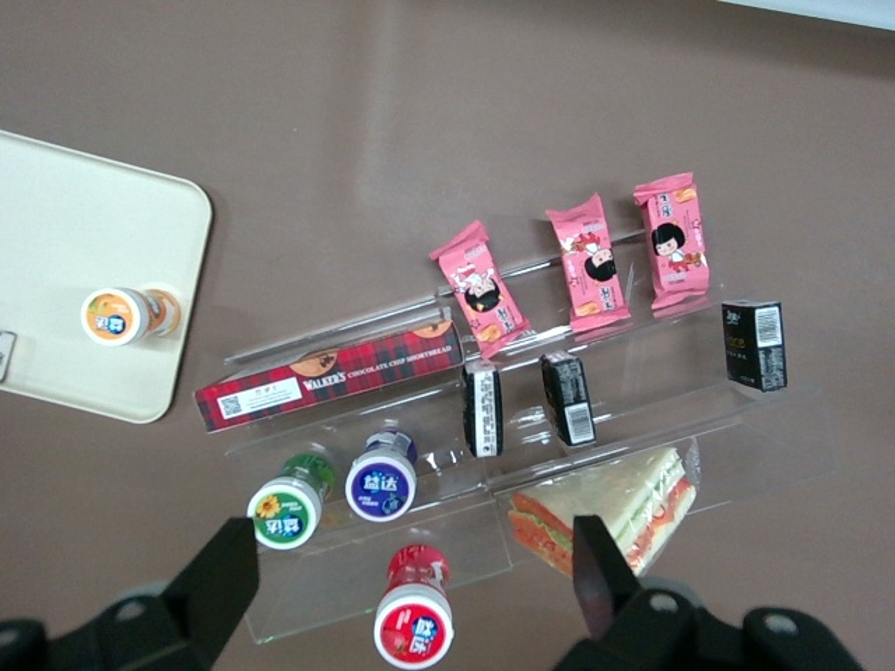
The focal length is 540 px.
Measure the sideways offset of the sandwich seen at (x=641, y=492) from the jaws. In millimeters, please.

145 mm to the right.

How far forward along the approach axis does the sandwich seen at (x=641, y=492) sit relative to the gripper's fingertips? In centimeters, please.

23 cm.

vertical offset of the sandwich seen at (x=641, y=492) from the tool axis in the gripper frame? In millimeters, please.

90 mm down.

